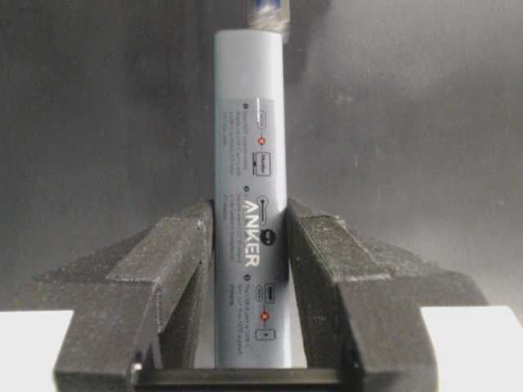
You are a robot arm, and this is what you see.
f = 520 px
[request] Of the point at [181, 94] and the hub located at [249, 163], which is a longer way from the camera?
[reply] the point at [181, 94]
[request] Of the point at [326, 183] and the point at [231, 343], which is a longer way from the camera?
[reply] the point at [326, 183]
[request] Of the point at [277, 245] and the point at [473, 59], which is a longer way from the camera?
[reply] the point at [473, 59]
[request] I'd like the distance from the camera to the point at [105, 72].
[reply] 245 millimeters
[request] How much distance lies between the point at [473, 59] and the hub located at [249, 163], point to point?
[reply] 150 millimeters
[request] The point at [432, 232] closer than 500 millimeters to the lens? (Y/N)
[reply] Y
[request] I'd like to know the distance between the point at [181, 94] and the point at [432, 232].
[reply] 132 millimeters
